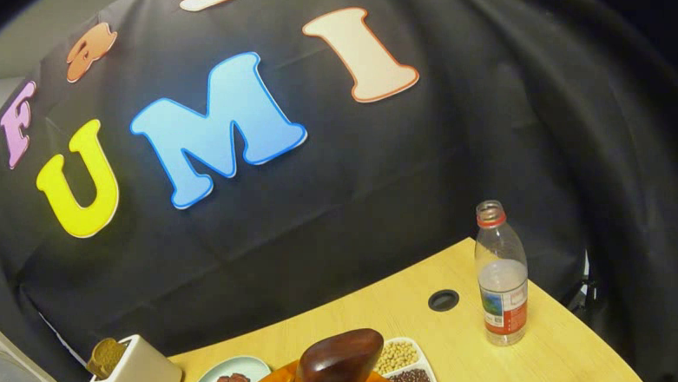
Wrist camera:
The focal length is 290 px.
The point at [168, 308] sits 0.558 m from the camera.
Between the point at [145, 172] and the point at [385, 372], the one that lies farther from the camera is the point at [145, 172].
The range from the camera to the point at [265, 288] is 0.584 m.
The estimated depth of the point at [127, 227] from the camera is 0.532 m.
The distance from the camera to the point at [475, 198] is 0.613 m.
The z-distance from the camera to the point at [264, 266] is 0.578 m.
